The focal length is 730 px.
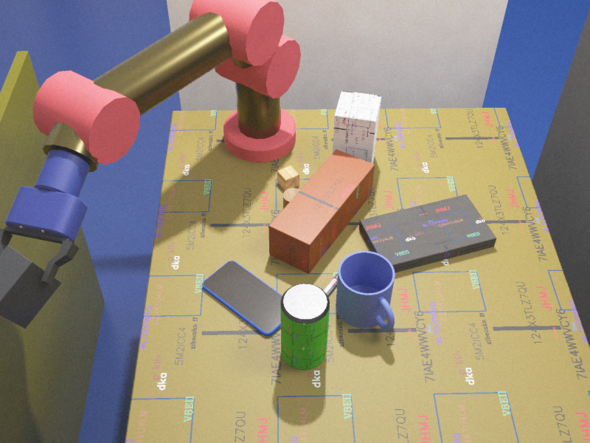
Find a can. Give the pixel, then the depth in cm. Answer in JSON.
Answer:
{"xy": [304, 325], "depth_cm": 96.0}

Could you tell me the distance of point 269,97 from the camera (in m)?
1.27

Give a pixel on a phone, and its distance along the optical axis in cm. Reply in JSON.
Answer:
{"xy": [246, 297], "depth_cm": 112.1}

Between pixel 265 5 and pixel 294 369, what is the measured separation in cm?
54.0

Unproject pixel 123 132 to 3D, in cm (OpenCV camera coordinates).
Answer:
(-24.9, -12.9, 106.3)

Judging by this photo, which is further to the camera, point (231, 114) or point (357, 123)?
point (231, 114)

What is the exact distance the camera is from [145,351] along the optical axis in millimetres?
1063

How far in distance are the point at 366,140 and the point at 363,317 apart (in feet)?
1.07

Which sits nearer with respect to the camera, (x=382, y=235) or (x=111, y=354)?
(x=382, y=235)

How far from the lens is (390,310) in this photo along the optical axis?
103.2cm

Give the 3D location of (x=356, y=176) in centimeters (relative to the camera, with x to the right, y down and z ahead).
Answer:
(10.2, -7.5, 121.5)

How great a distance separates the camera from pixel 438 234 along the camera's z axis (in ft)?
3.91

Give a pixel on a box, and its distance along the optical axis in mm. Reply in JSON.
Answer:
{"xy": [22, 288], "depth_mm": 946}

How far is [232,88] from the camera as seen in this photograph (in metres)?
1.61

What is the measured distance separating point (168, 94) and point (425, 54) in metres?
0.68

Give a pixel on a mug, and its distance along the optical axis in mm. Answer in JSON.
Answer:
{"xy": [365, 280], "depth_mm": 1135}

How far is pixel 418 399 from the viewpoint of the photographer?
1014 millimetres

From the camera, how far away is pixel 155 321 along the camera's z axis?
1.10m

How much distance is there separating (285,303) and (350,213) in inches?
11.85

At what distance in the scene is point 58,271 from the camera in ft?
4.98

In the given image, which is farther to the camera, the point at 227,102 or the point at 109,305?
the point at 109,305
